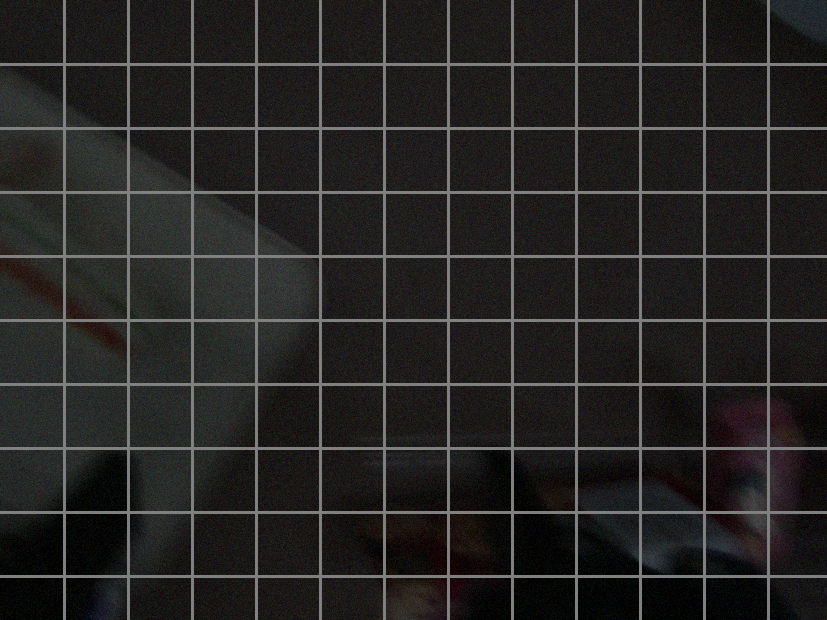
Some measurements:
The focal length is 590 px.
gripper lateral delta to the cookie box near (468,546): Right: 8.0 centimetres.
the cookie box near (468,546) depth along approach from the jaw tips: 18.7 centimetres.
